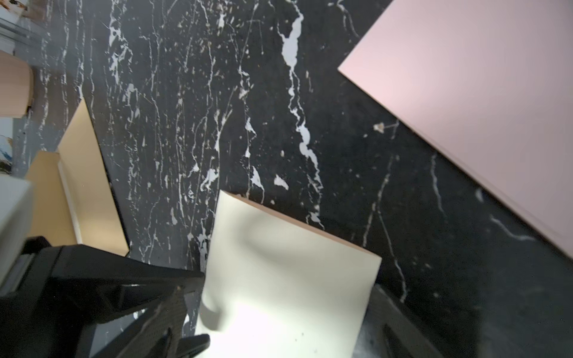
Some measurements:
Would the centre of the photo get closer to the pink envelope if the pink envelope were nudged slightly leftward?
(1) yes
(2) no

(1) yes

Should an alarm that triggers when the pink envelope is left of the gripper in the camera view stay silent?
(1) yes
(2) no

(1) yes

